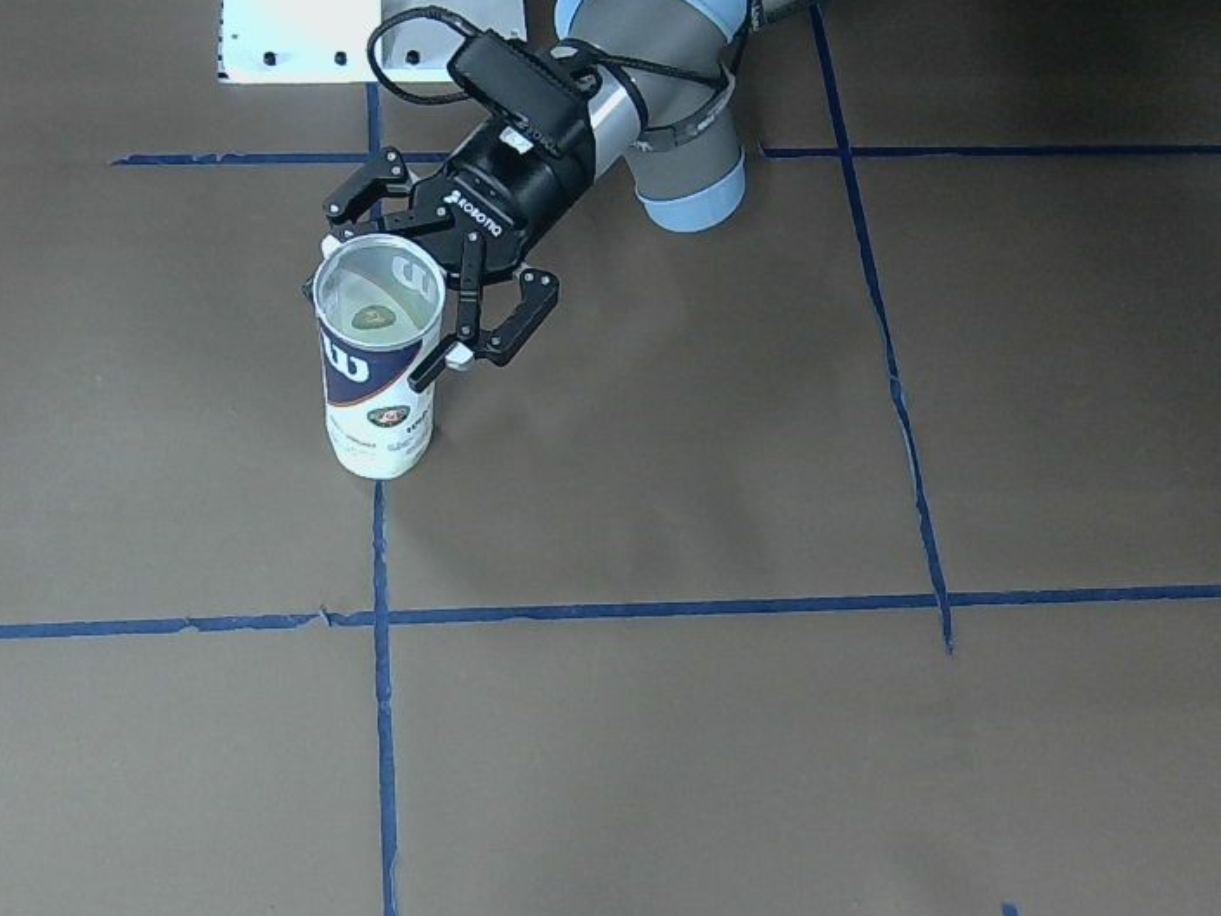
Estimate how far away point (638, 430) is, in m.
0.90
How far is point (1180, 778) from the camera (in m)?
0.81
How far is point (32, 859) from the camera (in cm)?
75.8
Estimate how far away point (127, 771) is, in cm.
78.3
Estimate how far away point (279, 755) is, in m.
0.79
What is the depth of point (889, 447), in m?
0.91
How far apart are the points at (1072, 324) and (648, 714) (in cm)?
48.4
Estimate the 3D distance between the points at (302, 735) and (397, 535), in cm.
15.5
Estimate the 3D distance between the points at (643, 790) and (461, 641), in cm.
15.6
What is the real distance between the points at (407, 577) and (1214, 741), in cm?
56.6
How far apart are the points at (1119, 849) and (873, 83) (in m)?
0.66
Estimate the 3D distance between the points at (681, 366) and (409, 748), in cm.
36.0
